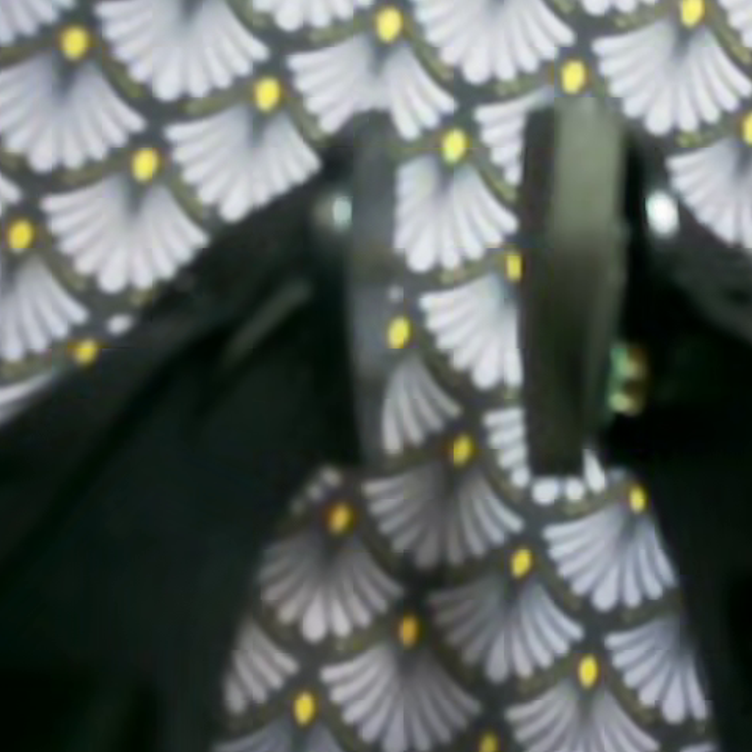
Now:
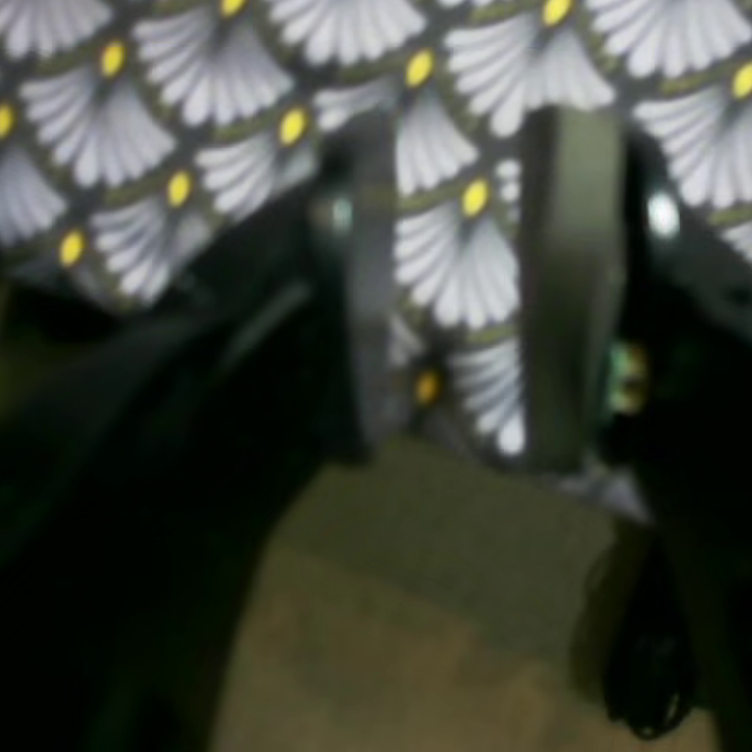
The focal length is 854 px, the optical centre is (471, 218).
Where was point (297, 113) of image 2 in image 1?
out of view
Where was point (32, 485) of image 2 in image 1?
on the gripper
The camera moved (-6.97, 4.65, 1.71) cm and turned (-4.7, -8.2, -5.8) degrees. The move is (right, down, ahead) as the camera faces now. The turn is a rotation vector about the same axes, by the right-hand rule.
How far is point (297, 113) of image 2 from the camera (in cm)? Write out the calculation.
Same point in image 1: out of view, so can't triangulate
Depth by eye ≈ 16.8 cm
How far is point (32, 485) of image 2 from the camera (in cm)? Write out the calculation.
Same point in image 1: it moves with the camera, so can't triangulate
Depth by eye ≈ 6.0 cm
